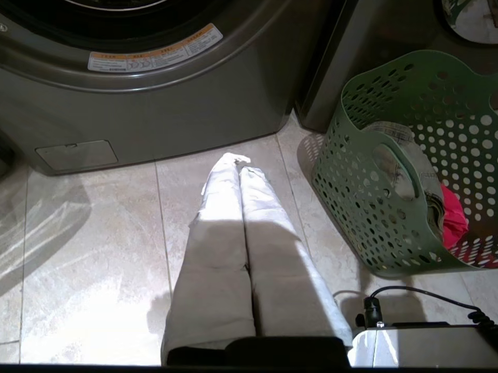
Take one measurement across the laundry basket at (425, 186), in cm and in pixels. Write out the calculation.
Actual size ≈ 41.0 cm
Endpoints: (425, 50), (425, 271)
Apparent size = 271 − 50 = 221 px
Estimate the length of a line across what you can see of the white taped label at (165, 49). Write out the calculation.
Actual size ≈ 23.8 cm
Endpoints: (88, 69), (222, 36)
Apparent size = √((222 − 88)² + (69 − 36)²) = 138 px
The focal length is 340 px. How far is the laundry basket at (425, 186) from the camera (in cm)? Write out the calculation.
Depth = focal length × actual size ÷ apparent size = 340 × 41.0 ÷ 221 = 63.1 cm
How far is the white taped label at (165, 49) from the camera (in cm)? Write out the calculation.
Depth = focal length × actual size ÷ apparent size = 340 × 23.8 ÷ 138 = 58.6 cm
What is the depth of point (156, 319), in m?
0.72
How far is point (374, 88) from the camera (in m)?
0.67
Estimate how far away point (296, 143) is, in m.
0.90
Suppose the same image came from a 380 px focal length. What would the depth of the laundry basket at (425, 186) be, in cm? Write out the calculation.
Depth = focal length × actual size ÷ apparent size = 380 × 41.0 ÷ 221 = 70.5 cm
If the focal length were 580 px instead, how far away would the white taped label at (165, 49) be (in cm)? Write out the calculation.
Depth = focal length × actual size ÷ apparent size = 580 × 23.8 ÷ 138 = 100.0 cm
